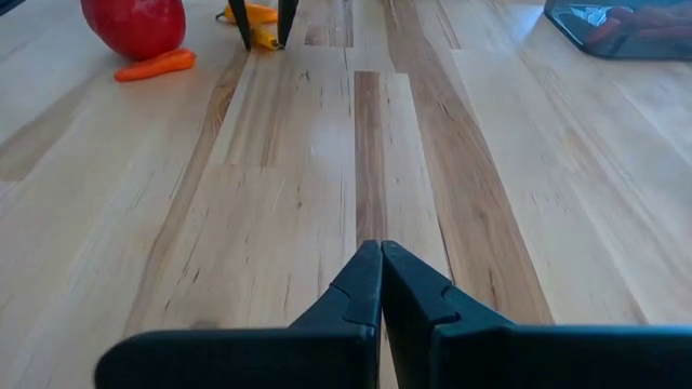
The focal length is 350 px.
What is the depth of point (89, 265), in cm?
15.9
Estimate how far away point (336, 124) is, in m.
0.24
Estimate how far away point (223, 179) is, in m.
0.20
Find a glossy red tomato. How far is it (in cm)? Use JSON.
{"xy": [137, 26], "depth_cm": 24.0}
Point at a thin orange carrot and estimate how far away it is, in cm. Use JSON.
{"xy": [174, 61], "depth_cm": 26.1}
